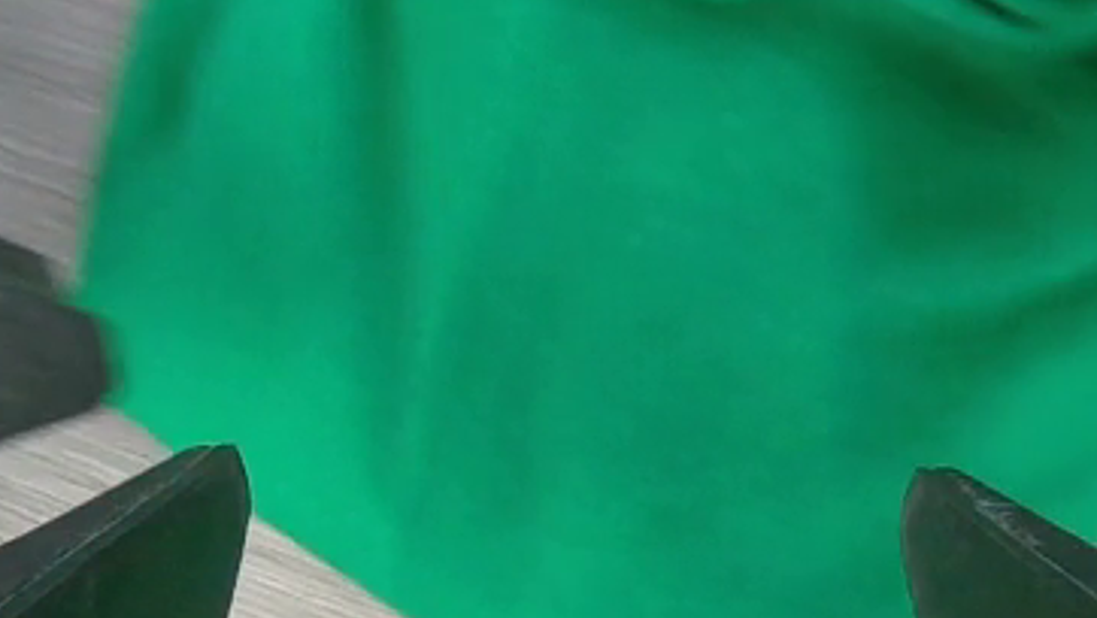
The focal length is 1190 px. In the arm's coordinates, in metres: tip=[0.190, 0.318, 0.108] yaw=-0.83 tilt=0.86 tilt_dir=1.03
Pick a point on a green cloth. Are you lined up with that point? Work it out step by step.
Green cloth: pixel (728, 80)
Spot straight below the gripper: (676, 439)
Error right in the image ≈ 0.008 m
Error up in the image ≈ 0.061 m
Image right, in the arm's axes = (cos(yaw), sin(yaw)) = (cos(-0.83), sin(-0.83)) = (0.675, -0.738)
Image up, in the arm's axes = (-sin(yaw), cos(yaw)) = (0.738, 0.675)
Move = error right × image right + error up × image up = 0.008 × (0.675, -0.738) + 0.061 × (0.738, 0.675) = (0.050, 0.035) m
Goal = tip + move = (0.190, 0.318) + (0.050, 0.035) = (0.240, 0.353) m
Length of the move = √(0.050² + 0.035²) = 0.061 m
Lined up (within 0.02 m)? 0.061 ≥ 0.02, so no
